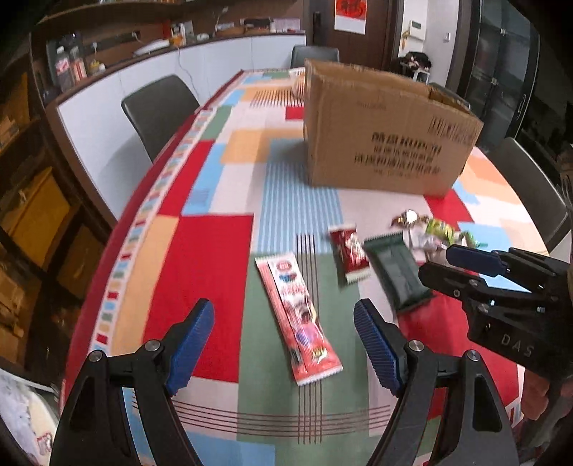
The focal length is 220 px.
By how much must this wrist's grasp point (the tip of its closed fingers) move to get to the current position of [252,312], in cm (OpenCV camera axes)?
(-2.8, 2.7, 5.9)

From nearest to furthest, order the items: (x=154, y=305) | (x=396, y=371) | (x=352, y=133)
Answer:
(x=396, y=371), (x=154, y=305), (x=352, y=133)

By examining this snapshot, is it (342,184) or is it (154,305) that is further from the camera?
(342,184)

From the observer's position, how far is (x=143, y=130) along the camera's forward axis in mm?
550

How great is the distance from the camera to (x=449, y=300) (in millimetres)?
187

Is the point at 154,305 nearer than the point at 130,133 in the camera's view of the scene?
Yes

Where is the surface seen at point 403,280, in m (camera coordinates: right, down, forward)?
(0.117, 0.036, 0.193)

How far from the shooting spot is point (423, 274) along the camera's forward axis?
0.431ft

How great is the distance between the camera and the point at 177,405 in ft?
0.44

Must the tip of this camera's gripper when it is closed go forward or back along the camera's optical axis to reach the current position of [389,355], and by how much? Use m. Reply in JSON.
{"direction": "back", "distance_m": 0.061}

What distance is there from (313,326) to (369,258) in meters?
0.10

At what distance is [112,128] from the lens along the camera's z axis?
0.62m

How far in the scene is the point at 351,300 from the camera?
195 millimetres

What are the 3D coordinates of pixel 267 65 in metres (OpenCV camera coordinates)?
(-0.141, -1.513, 1.414)

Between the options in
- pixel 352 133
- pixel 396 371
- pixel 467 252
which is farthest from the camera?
pixel 352 133

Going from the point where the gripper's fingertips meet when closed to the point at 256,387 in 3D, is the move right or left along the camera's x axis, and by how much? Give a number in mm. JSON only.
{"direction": "left", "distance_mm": 22}

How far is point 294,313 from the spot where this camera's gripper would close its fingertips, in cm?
5.4

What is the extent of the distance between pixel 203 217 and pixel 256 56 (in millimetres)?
1886

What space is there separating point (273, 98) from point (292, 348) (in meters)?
0.62

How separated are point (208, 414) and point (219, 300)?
0.11 metres

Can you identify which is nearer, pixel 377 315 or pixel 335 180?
pixel 377 315

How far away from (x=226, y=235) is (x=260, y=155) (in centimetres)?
16.8

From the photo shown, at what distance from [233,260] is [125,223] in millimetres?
179

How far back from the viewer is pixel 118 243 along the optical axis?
0.23 metres

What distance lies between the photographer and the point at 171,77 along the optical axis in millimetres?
623

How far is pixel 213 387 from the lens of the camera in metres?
0.15

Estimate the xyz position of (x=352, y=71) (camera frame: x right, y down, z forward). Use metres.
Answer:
(0.104, -0.265, 0.248)
